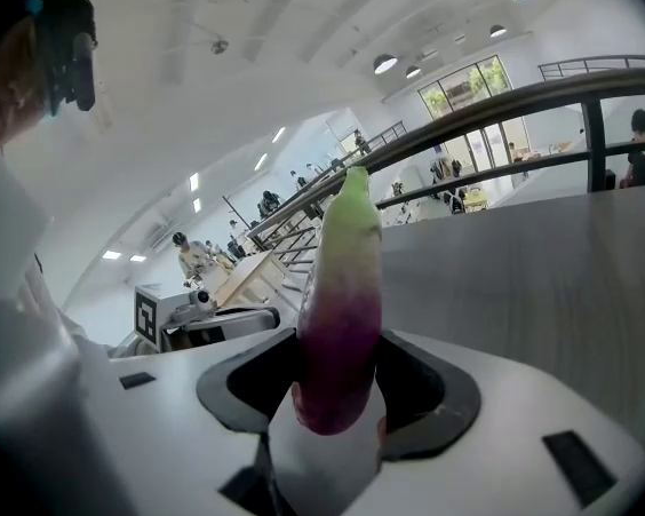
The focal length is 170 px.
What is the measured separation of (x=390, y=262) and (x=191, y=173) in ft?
9.656

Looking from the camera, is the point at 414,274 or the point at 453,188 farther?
the point at 453,188

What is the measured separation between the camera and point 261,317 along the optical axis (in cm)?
17.9

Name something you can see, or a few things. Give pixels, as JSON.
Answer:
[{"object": "eggplant", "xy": [339, 327]}]

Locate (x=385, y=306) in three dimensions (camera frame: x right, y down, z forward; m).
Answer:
(0.155, 0.120, 0.402)

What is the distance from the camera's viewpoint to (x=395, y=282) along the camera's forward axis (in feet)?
1.434

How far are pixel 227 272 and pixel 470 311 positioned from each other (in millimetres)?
2833

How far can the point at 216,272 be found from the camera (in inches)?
94.57

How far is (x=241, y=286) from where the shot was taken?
1.638m

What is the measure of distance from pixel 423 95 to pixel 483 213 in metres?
8.104

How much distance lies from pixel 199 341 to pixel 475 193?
6658mm

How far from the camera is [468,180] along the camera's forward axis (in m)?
0.458

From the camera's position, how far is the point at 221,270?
7.985ft

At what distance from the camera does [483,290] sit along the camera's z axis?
0.827ft

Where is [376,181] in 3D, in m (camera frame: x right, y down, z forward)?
(1.484, -2.120, 4.337)

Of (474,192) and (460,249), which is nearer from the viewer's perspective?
(460,249)

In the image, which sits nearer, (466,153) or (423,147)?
(423,147)

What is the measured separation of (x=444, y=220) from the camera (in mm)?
468
